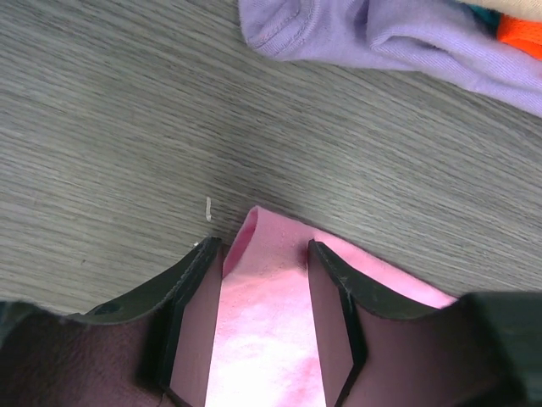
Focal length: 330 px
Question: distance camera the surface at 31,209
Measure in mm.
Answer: roughly 136 millimeters

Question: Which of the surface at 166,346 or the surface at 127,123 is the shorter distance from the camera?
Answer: the surface at 166,346

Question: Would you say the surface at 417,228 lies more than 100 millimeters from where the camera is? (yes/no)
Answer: yes

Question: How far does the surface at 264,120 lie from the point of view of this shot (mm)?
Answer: roughly 143 millimeters

